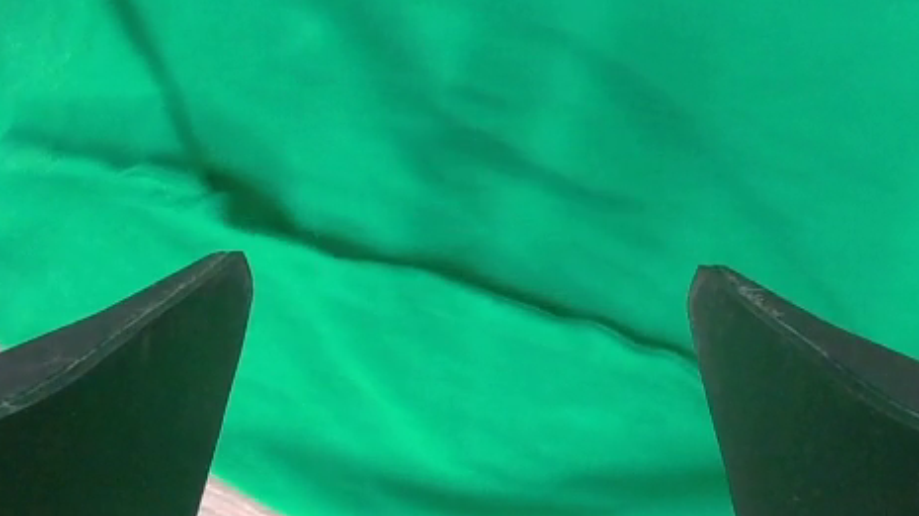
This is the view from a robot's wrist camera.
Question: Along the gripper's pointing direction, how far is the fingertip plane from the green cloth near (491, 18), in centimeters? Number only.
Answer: 12.2

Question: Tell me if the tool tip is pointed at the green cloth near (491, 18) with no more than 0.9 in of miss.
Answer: No.

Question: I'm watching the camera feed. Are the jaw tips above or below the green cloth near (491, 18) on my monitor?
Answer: Below.

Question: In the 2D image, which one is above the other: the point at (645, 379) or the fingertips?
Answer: The fingertips.

